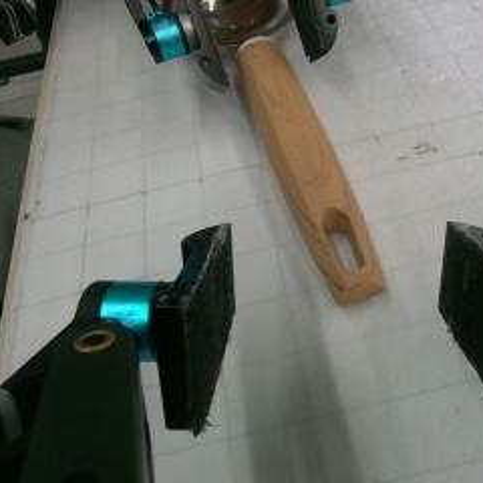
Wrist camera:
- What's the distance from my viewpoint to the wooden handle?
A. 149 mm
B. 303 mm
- A
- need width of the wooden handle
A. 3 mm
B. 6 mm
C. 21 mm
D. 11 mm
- C
